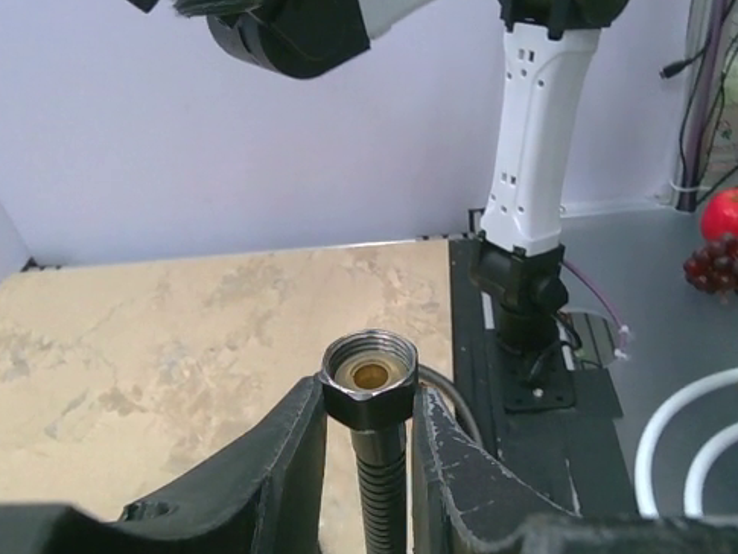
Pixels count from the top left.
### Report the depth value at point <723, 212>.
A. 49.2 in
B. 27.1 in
B.

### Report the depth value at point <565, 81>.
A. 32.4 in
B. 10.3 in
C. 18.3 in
C.

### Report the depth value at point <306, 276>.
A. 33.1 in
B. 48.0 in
A.

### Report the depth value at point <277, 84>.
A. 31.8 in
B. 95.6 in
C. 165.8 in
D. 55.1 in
A.

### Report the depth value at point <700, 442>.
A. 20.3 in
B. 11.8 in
A.

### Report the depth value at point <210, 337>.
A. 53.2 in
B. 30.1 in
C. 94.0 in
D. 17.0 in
B.

